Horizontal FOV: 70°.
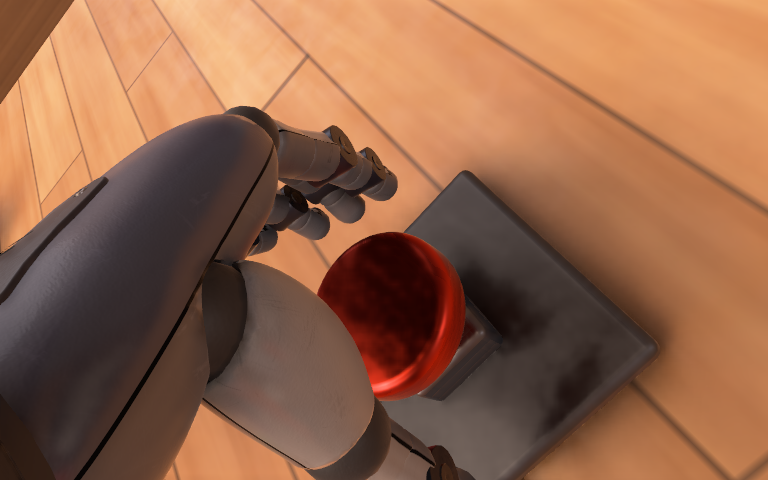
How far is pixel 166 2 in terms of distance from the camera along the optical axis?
0.513 m

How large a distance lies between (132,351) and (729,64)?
222 millimetres

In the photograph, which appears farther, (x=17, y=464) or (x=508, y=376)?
(x=508, y=376)

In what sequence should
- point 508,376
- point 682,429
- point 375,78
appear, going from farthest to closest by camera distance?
1. point 375,78
2. point 508,376
3. point 682,429

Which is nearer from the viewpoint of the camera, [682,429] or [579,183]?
[682,429]

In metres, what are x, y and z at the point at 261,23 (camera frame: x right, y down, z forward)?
(-0.090, -0.160, 0.403)

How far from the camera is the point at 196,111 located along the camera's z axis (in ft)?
1.359

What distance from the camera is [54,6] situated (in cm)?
201.5

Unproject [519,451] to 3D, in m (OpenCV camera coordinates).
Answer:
(0.047, 0.073, 0.189)

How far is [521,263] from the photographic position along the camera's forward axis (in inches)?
8.31

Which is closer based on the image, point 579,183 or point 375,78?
point 579,183

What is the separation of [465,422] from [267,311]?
12.9 centimetres

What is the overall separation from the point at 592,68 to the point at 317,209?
0.133 meters

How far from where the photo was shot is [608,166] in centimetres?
21.7

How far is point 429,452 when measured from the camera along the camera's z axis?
0.142m

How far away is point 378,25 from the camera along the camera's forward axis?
326 millimetres

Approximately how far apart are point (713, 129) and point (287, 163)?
15.6 centimetres

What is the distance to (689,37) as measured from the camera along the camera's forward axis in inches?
8.49

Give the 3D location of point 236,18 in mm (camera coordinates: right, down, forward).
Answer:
(-115, -173, 427)

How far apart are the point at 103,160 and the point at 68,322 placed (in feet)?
1.498

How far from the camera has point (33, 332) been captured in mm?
73

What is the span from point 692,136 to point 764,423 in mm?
101

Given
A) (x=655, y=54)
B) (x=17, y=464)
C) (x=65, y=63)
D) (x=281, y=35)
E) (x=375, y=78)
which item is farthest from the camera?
(x=65, y=63)
